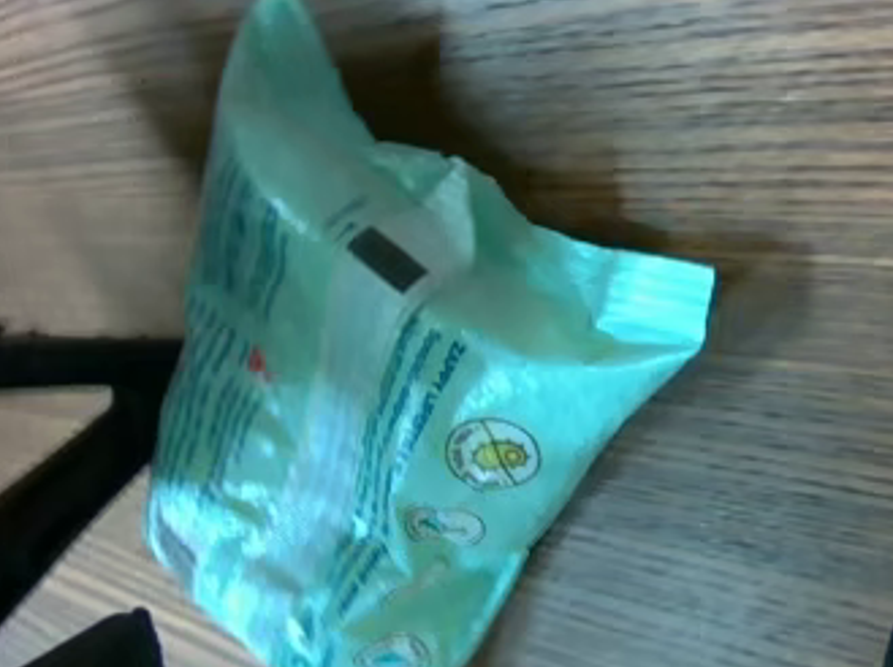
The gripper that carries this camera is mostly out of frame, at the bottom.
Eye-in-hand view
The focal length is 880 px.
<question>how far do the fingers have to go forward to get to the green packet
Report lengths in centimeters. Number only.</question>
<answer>2.8</answer>
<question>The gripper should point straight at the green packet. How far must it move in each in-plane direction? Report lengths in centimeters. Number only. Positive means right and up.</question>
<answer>(-1.1, 2.5)</answer>
